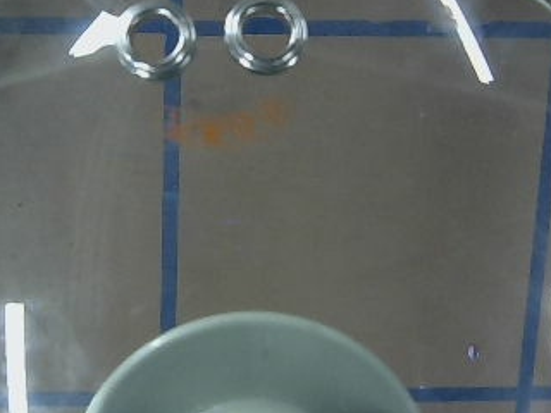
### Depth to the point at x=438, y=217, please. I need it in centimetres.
The depth is 48.5 centimetres.

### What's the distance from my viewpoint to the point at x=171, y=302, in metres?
About 0.477 metres.

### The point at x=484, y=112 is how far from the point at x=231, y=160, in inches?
~5.8 inches

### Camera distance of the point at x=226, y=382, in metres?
The point at x=226, y=382 sits about 0.146 metres away.

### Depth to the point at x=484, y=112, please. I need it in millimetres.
About 463 millimetres from the camera.

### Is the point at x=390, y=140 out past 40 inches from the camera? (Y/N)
N.

